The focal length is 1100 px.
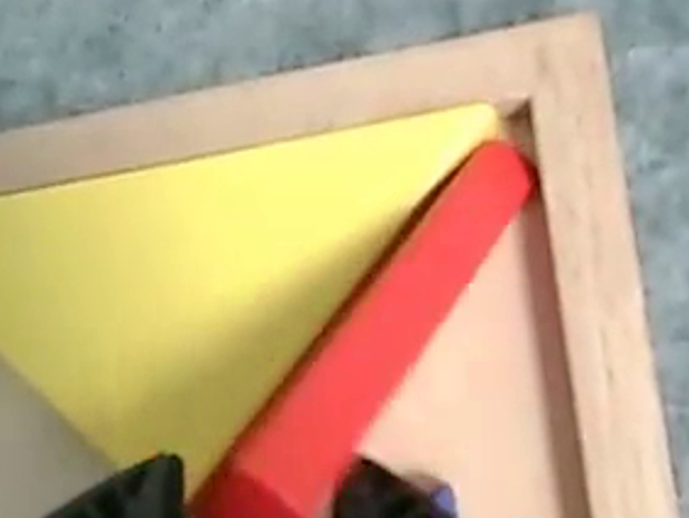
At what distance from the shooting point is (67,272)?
15.9 cm

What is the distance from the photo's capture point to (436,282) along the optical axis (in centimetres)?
13.9

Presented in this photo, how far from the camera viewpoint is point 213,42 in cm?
17.1

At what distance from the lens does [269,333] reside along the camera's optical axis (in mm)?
149

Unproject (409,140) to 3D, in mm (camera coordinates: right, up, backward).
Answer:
(9, 16, -151)

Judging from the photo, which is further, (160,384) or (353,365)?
(160,384)

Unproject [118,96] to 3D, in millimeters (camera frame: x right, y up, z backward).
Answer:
(-36, 26, -173)

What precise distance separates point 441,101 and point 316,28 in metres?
0.026

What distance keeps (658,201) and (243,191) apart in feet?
0.184

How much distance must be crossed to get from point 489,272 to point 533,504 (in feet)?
0.103

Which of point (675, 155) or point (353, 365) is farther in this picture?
point (675, 155)

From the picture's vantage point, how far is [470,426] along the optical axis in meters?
0.149

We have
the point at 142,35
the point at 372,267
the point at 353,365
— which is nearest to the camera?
the point at 353,365

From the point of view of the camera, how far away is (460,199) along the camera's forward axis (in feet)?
0.479

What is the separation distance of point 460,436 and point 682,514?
2.9cm

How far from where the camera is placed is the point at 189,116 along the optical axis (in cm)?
16.1

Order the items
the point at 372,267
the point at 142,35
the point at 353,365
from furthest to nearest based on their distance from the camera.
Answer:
the point at 142,35
the point at 372,267
the point at 353,365

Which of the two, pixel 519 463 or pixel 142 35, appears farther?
pixel 142 35

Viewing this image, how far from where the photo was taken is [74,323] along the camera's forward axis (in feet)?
0.514

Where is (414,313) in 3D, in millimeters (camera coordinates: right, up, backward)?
(9, -7, -136)

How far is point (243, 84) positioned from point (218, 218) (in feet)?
0.068

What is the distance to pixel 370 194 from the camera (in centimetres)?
15.0
